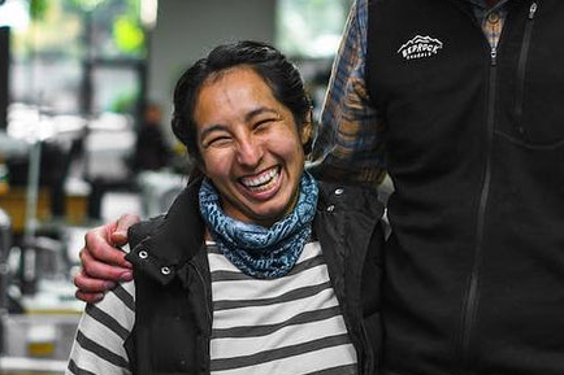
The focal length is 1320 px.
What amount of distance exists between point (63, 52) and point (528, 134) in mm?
18974

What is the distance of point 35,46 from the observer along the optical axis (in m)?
19.9

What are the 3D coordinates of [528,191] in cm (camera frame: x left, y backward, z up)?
(-30, -160, -1)

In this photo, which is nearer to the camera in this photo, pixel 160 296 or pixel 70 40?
pixel 160 296

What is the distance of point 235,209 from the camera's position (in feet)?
6.15

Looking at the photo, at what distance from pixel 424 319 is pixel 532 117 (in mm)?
288

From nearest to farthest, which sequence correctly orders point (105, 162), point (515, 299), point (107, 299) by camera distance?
point (515, 299), point (107, 299), point (105, 162)

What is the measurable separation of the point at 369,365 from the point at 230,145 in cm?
36

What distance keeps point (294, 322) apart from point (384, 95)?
1.10ft

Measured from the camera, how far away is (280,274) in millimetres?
1845

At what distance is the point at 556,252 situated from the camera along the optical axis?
1.58m

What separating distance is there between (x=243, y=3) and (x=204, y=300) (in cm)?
1822

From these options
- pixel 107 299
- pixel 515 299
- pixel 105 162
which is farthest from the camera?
pixel 105 162

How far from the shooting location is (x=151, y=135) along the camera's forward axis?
1552 cm

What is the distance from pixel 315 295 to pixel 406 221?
0.66 feet

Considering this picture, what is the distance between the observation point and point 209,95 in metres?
1.88

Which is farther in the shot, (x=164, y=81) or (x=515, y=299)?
(x=164, y=81)

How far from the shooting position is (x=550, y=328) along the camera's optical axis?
1581 millimetres

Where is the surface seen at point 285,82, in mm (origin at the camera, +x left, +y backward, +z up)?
(-5, -1929, 154)

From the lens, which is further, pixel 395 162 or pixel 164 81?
pixel 164 81

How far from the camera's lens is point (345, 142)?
1955 millimetres

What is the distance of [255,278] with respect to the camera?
1838 mm

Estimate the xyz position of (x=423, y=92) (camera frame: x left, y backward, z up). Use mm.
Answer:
(-184, -1704, 123)
